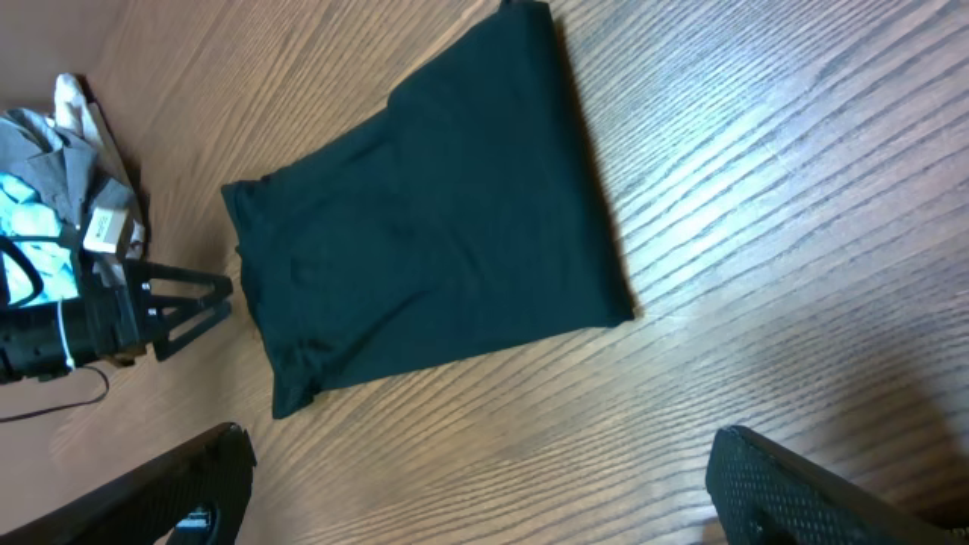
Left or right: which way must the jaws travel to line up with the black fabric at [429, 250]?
Left.
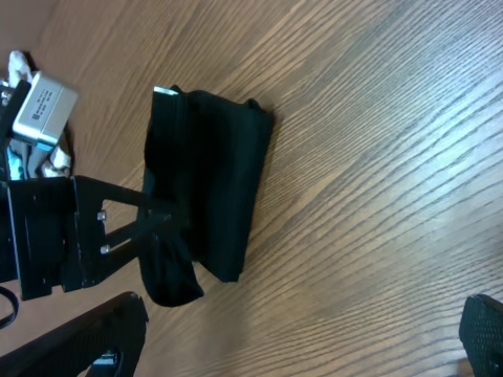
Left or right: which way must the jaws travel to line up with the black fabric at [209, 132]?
Left.
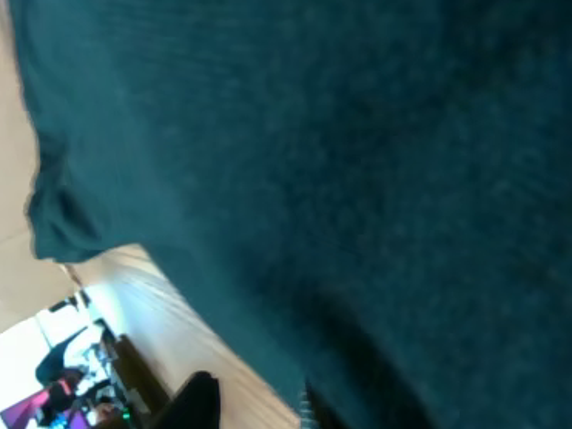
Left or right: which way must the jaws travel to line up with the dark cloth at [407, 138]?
Right.
